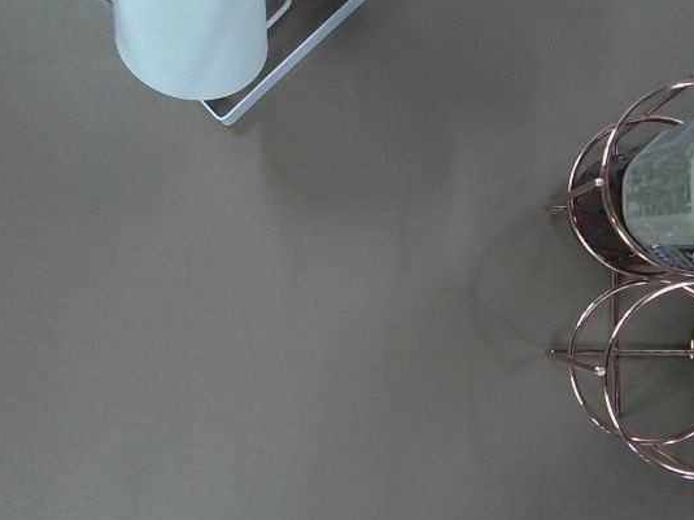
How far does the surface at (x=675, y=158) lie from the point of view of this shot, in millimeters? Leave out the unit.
219

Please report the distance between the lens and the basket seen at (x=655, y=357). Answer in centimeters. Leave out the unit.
36.9

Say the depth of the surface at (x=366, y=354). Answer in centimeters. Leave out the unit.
39.0

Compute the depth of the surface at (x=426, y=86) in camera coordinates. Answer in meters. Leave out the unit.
0.393

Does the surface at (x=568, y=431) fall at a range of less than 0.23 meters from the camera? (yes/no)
no

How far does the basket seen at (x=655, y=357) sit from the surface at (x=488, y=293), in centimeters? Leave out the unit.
11.1

